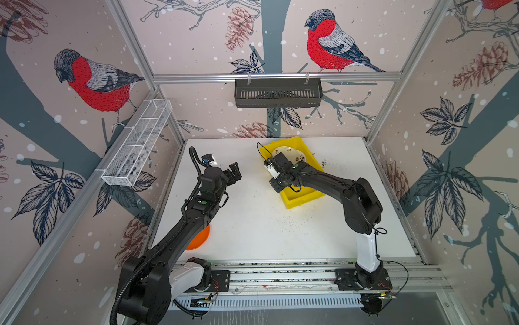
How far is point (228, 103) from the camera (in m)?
1.110
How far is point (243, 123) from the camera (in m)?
1.212
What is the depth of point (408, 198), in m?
0.935
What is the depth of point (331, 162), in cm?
113.9
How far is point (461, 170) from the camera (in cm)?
66.8
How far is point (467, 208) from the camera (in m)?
0.652
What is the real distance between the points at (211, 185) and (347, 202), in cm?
39.4
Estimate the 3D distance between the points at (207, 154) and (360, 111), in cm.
91.3
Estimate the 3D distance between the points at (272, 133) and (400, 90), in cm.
71.9
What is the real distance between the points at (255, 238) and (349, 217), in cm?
45.8
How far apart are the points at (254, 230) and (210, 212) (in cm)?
34.2
